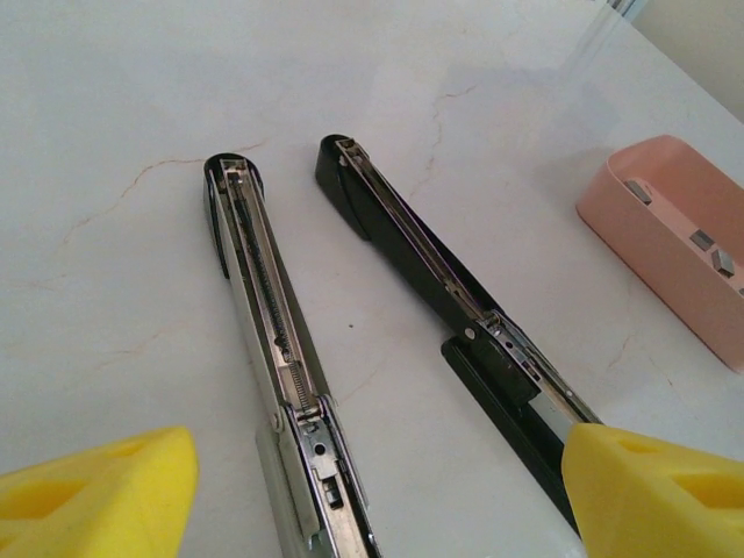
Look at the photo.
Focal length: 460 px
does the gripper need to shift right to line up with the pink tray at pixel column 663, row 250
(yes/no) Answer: Yes.
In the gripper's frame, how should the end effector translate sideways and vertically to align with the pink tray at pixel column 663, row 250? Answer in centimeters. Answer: 19.0 to the right, 4.2 down
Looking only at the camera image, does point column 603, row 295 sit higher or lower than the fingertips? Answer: Higher.
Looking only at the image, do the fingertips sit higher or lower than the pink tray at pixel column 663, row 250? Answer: Lower.
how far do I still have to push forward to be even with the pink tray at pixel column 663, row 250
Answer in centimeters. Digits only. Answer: 21.2
